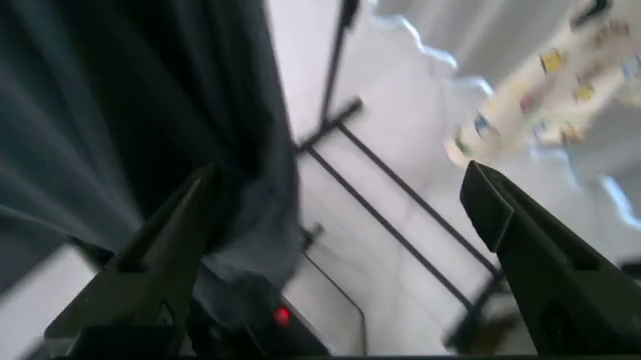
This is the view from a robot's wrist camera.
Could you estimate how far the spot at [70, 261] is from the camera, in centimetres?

28.2 cm or so.

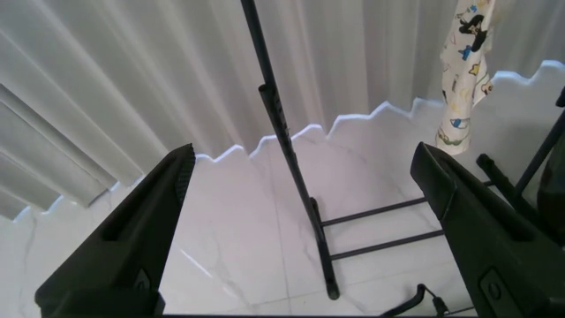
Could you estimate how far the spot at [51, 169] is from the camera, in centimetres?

138.2 cm or so.

